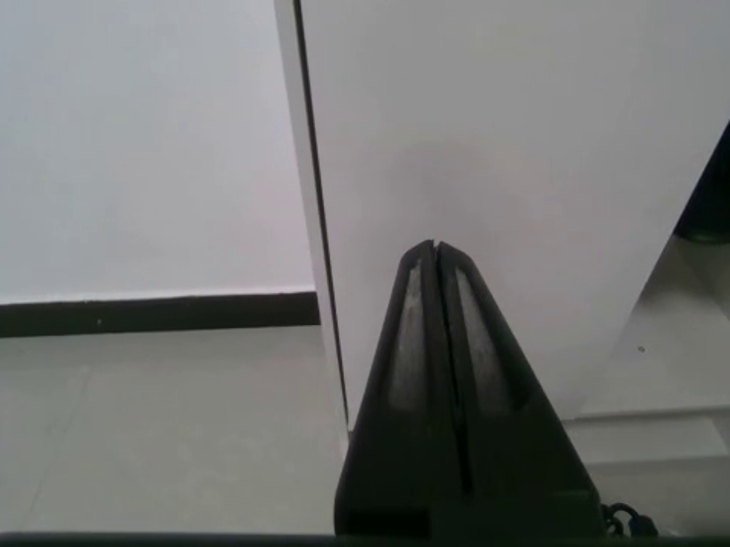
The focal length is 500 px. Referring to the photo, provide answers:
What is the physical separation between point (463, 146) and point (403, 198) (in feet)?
0.160

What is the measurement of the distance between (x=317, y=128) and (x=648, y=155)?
0.668 feet

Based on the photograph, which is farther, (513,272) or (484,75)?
(513,272)

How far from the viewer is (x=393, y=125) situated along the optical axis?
28.1 centimetres

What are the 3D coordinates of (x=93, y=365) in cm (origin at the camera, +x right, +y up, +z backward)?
(-42.0, -14.3, -79.6)

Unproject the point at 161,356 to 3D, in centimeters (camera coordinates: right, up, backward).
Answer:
(-31.7, -13.0, -80.0)

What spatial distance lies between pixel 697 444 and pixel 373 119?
25.59 inches

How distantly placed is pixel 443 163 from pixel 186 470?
56.9 cm

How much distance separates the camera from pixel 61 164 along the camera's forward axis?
63.8 cm

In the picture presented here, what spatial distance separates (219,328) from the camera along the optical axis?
822 mm

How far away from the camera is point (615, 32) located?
24.9cm

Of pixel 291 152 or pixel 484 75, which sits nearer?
pixel 484 75

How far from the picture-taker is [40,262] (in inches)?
29.23

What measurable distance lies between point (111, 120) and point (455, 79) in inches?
19.02

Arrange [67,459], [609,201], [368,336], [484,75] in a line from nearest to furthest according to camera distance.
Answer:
[484,75]
[609,201]
[368,336]
[67,459]

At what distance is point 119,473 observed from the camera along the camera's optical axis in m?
0.672

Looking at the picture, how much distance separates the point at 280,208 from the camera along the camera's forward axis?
0.680 meters

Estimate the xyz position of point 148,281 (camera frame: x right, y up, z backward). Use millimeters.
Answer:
(-324, -13, -769)

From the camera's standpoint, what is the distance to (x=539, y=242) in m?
0.345

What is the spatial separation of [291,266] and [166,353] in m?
0.250

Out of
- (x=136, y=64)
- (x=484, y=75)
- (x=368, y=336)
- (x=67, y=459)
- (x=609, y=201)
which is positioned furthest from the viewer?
(x=67, y=459)

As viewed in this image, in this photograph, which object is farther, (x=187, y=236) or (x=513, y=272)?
(x=187, y=236)

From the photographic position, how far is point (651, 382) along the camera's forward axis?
571 millimetres
